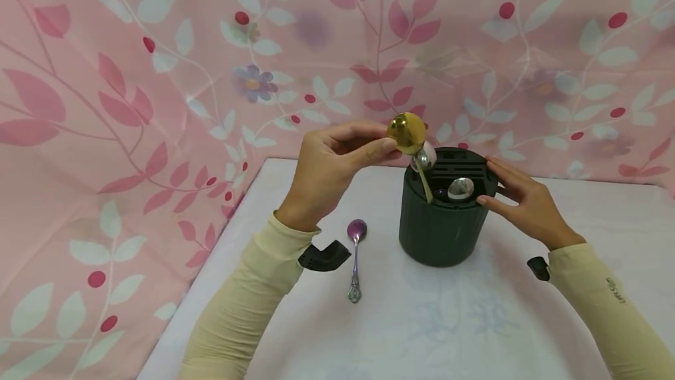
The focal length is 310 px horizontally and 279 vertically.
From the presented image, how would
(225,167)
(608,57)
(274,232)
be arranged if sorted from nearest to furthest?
(274,232) < (608,57) < (225,167)

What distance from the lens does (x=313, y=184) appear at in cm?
30.4

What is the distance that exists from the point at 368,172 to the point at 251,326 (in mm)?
563

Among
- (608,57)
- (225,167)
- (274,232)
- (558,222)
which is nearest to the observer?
(274,232)

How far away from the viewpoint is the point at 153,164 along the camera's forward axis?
0.497 metres

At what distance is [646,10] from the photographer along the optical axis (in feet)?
1.326

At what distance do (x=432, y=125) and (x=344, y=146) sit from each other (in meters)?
0.401

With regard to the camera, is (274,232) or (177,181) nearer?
(274,232)

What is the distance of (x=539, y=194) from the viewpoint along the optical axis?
0.409m

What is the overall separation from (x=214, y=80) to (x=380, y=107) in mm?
335

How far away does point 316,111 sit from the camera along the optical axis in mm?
731

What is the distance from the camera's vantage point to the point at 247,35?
0.605m

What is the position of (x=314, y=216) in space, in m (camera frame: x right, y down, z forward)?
(-0.023, 0.030, 0.328)

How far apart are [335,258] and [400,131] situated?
16.6cm

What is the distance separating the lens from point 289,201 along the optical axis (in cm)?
32.2

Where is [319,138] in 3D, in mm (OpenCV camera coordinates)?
(-17, -56, 310)

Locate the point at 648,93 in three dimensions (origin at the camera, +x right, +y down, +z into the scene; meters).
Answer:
(0.556, -0.193, 0.495)

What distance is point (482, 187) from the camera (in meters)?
0.456

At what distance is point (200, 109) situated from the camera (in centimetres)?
62.7

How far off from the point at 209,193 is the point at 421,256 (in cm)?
44.5

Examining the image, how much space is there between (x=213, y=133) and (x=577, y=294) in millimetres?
661

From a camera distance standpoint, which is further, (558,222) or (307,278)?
(307,278)

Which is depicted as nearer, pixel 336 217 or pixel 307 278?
pixel 307 278
